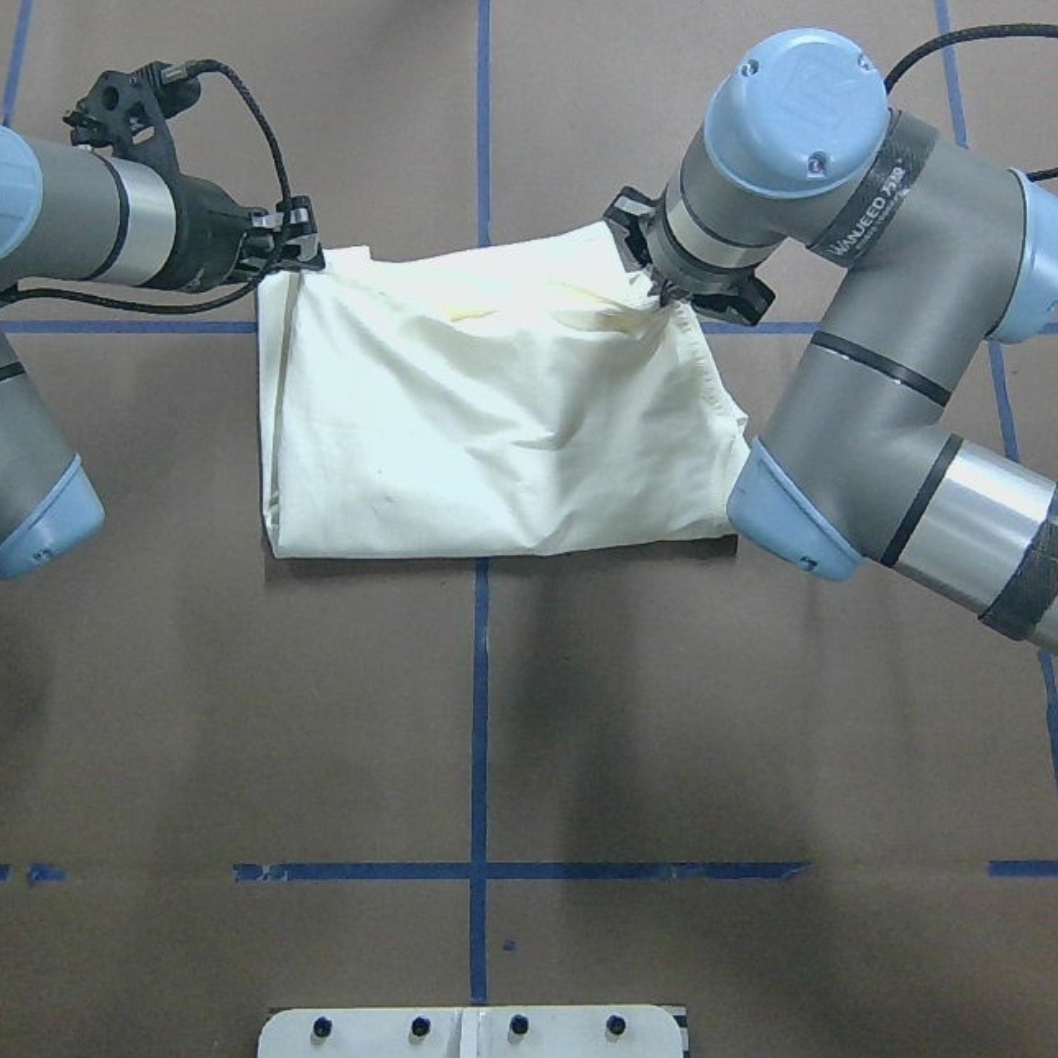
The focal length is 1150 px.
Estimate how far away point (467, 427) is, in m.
0.851
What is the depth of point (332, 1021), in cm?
71.1
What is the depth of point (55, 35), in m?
0.986
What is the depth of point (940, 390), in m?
0.565
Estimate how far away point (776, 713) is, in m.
0.794
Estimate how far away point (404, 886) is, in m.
0.755
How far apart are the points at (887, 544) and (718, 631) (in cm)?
26.7
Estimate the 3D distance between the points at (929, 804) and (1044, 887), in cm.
8.7
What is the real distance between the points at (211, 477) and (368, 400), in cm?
13.3
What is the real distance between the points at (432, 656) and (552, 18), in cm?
57.4
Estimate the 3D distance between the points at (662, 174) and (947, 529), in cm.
48.9
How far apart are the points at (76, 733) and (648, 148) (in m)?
0.633
